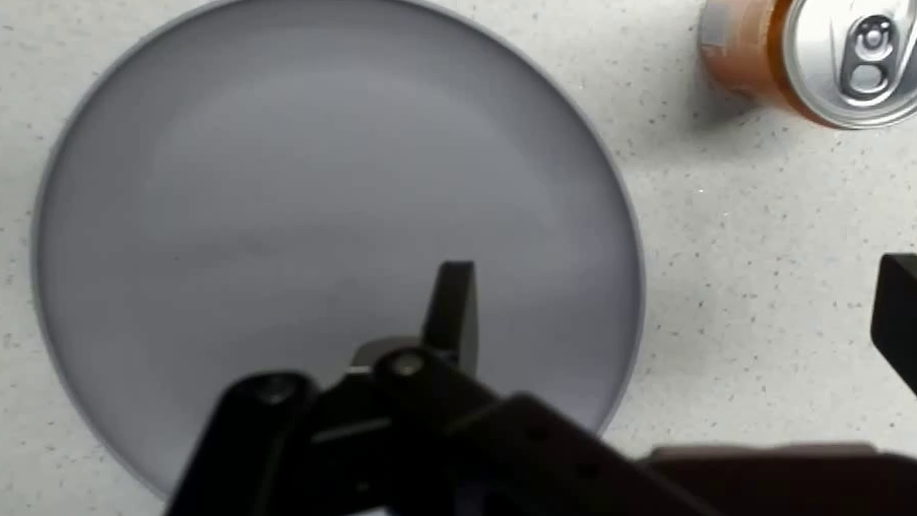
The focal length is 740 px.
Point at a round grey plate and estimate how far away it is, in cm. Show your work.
Position in the image: (320, 143)
Edge pixels: (33, 269), (619, 181)
Size in the image = sqrt((619 - 33)^2 + (269 - 181)^2) = 593 px
Real size: about 25.6 cm
Distance = focal length * real size / size in the image = 740 * 25.6 / 593 = 31.9 cm
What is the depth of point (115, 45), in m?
0.314
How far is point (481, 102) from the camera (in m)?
0.316
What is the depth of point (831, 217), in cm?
33.7
